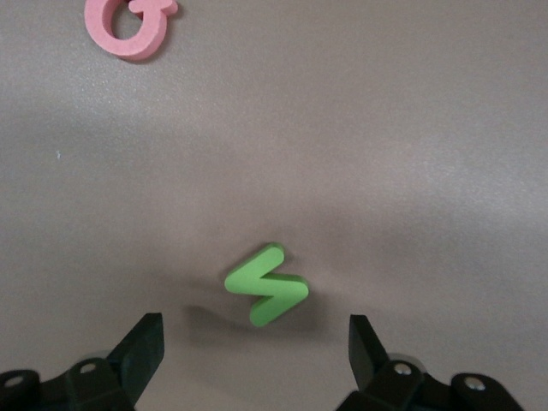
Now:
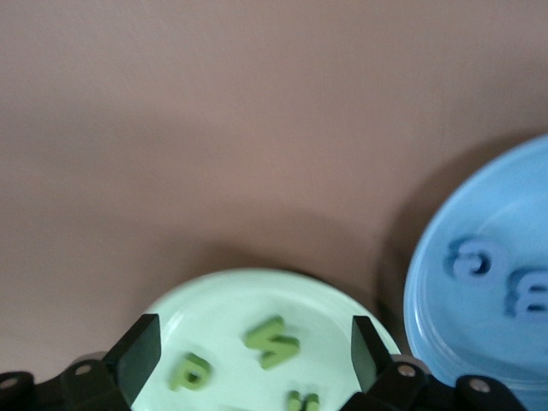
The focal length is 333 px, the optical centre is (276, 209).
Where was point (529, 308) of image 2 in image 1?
out of view
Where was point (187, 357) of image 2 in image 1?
out of view
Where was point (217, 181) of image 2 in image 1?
out of view
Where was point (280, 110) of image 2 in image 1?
out of view
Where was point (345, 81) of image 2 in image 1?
out of view
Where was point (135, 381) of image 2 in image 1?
on the gripper
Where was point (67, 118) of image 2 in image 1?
out of view
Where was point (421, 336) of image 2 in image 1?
out of view
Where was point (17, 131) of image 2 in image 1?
out of view
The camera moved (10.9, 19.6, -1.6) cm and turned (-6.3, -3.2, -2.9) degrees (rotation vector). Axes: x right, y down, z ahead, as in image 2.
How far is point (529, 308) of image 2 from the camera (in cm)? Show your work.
In image 1: out of view, so can't triangulate
Depth ≈ 21.5 cm
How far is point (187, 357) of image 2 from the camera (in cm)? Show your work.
In image 1: out of view, so can't triangulate
Depth ≈ 24.4 cm
